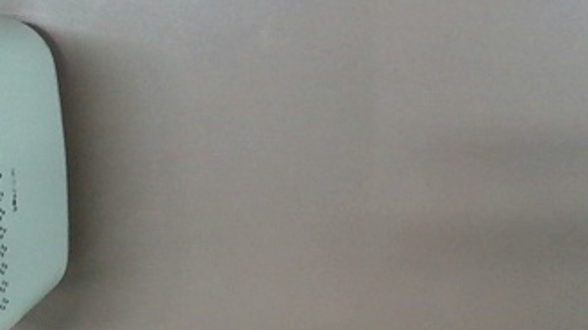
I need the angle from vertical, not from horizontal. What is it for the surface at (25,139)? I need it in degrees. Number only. 0
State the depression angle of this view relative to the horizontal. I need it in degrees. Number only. 79
